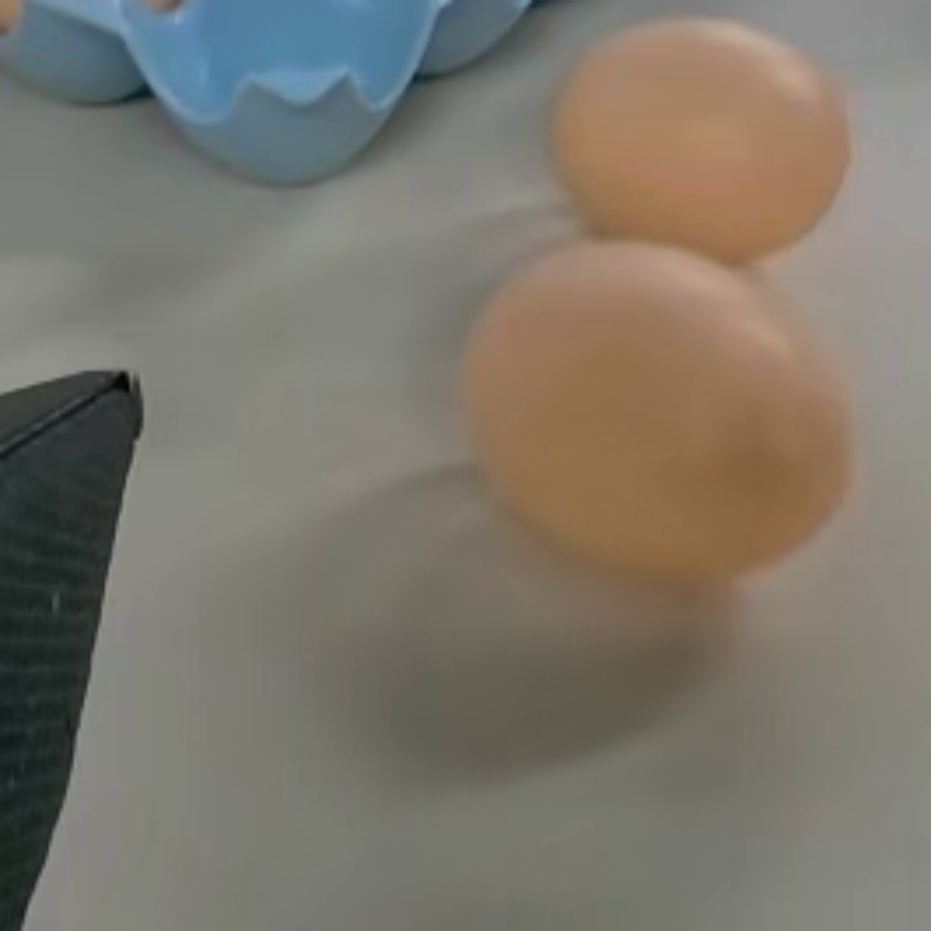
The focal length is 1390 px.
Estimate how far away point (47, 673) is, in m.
0.084
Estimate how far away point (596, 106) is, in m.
0.219
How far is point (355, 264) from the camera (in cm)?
22.7
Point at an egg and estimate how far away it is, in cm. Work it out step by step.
Pixel: (659, 421)
Edges: (467, 414), (848, 414)
Size in pixels = 848 - 467 = 381 px
Real size ≈ 4.6 cm
Depth = focal length · real size / size in pixels = 1390 · 4.6 / 381 = 16.8 cm
